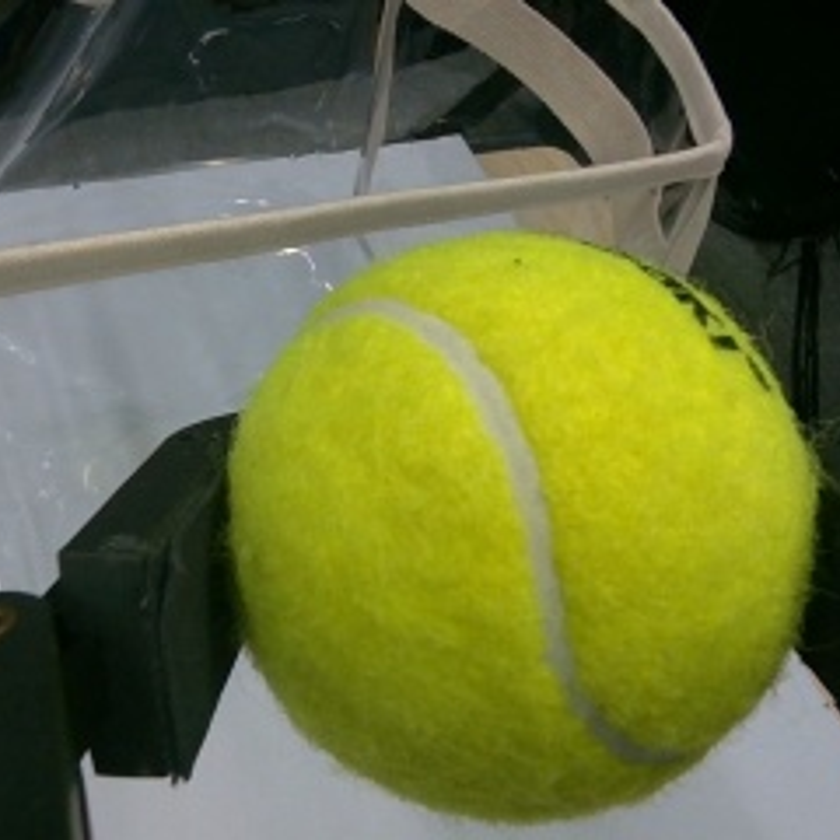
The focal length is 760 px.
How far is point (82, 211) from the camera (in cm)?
41.0
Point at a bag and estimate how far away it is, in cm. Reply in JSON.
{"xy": [89, 180], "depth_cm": 42.2}
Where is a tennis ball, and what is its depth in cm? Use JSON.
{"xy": [526, 470], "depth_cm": 6.3}
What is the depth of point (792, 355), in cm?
141.5
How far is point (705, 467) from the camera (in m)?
0.066
